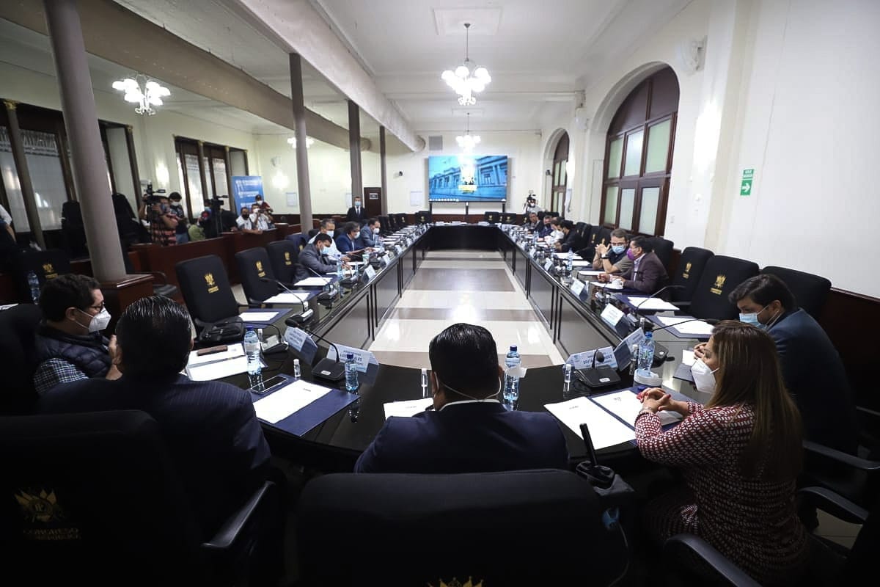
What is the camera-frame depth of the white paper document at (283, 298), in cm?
286.1
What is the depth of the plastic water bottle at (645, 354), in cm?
172.0
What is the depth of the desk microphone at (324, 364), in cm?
171.9
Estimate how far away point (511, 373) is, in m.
1.558
